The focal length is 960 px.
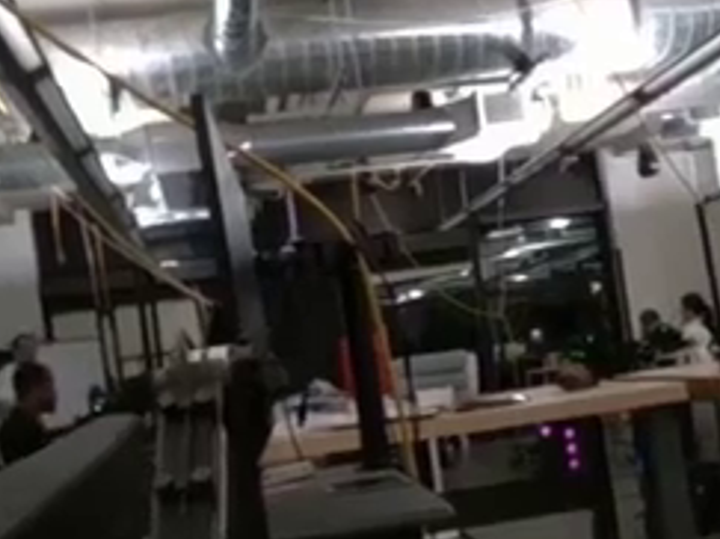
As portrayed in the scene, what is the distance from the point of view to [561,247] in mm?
5770

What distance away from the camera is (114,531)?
9.5 centimetres

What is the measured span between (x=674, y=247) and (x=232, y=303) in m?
5.074

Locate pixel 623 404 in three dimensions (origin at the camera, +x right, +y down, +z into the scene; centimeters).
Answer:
(70.5, 36.1, 257.1)

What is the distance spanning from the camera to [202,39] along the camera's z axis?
180.82 inches

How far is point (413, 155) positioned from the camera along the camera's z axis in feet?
19.134

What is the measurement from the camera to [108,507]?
9.4 cm

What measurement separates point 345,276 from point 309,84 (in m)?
3.590

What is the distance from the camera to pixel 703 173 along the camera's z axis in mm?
5837

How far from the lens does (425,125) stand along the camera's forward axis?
18.596ft

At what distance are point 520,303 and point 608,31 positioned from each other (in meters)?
1.624

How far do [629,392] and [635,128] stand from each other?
11.922ft

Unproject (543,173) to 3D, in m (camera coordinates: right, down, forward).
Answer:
(1.119, -0.583, 5.891)

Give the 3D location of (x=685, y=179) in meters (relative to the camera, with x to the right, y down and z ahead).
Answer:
(1.971, -0.544, 5.836)

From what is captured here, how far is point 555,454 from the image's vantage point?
9.949 feet

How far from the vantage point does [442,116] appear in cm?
572.3
